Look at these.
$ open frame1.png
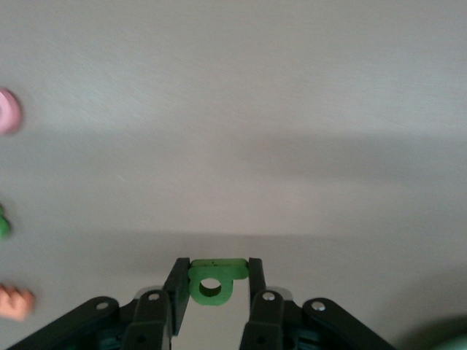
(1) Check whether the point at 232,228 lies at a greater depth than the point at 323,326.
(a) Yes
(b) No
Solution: a
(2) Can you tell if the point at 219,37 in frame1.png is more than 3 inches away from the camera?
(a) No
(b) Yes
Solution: b
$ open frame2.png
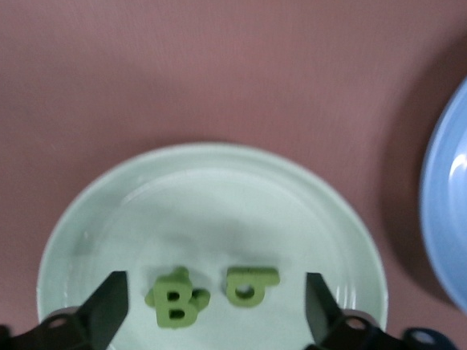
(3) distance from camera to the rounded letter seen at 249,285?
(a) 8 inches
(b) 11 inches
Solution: a
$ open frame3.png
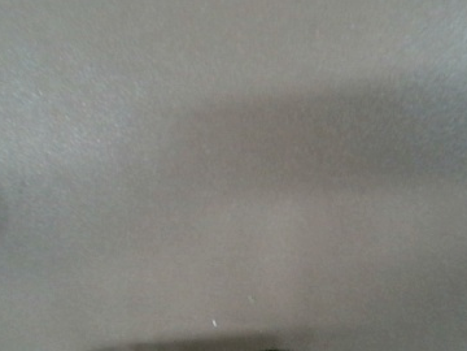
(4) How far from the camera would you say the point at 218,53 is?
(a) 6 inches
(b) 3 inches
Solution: a
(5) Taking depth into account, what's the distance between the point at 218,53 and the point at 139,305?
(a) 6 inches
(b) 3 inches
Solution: b
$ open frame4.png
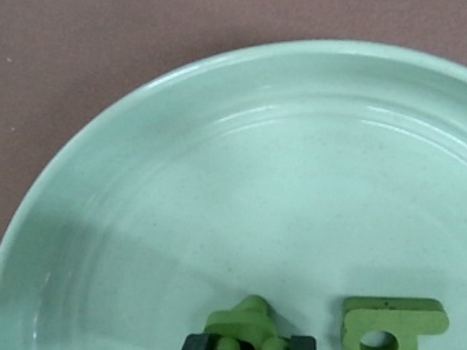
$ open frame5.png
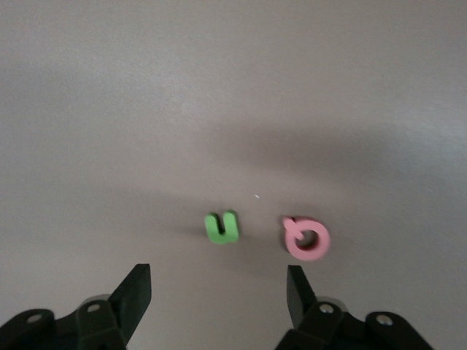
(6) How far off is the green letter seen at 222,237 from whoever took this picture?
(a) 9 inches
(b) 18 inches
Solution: a
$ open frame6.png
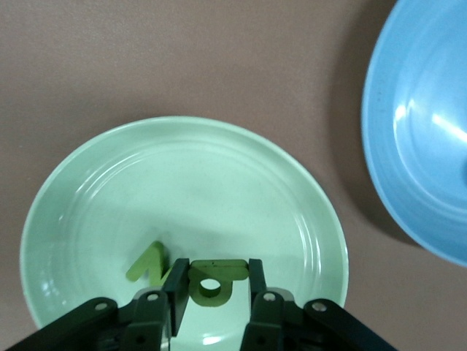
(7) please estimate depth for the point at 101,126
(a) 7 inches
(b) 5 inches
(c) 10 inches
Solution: a
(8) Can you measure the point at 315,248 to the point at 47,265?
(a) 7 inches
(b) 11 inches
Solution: a
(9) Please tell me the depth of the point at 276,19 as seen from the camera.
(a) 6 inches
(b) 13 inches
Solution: a
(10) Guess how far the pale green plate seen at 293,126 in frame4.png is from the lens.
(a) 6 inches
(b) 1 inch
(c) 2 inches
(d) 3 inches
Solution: a
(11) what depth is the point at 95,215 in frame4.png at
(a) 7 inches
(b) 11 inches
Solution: a
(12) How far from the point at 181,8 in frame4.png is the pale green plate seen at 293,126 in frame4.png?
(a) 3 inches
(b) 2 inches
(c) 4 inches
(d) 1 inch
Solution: b
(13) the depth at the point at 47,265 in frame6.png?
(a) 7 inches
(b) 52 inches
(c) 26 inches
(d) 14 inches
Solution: a
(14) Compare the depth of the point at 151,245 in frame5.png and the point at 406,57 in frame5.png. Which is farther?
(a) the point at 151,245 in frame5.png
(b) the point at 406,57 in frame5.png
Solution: a
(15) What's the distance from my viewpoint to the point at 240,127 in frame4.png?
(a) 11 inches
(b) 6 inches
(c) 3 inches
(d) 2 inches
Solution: b
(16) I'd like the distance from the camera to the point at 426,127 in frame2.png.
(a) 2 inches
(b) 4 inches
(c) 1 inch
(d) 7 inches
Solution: d
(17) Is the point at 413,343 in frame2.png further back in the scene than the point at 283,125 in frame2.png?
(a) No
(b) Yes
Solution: a
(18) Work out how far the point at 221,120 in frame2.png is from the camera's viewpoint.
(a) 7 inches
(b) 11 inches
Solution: a
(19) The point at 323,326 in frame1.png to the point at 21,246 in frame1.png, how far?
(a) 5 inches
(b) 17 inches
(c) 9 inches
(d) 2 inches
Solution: c
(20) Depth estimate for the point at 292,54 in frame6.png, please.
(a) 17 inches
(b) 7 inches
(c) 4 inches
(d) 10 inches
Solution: b
